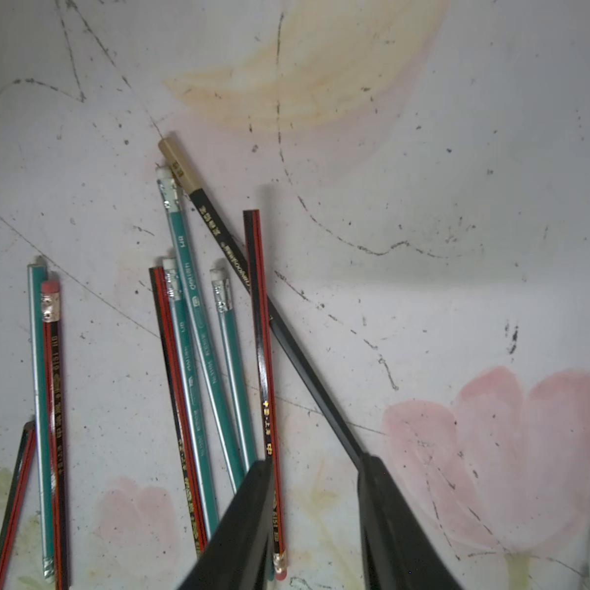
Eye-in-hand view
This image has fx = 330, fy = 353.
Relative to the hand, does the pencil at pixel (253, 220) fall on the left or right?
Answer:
Left.
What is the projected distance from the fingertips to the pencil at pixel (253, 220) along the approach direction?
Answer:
0.075 metres.
